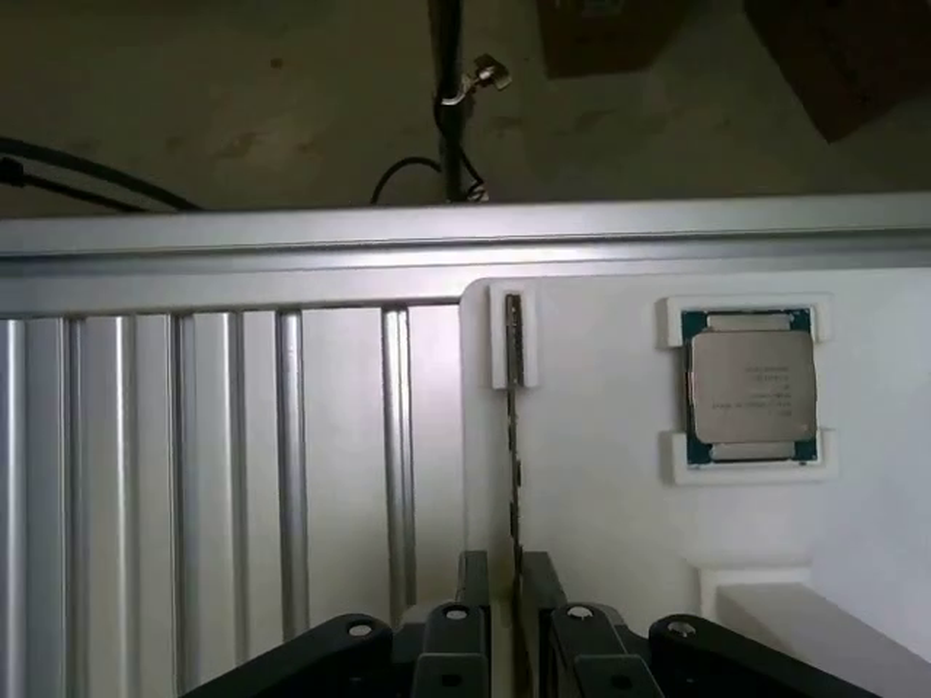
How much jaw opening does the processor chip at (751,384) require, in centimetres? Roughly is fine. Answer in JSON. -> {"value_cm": 4}
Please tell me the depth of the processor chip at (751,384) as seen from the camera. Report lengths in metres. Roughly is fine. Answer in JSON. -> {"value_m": 0.19}
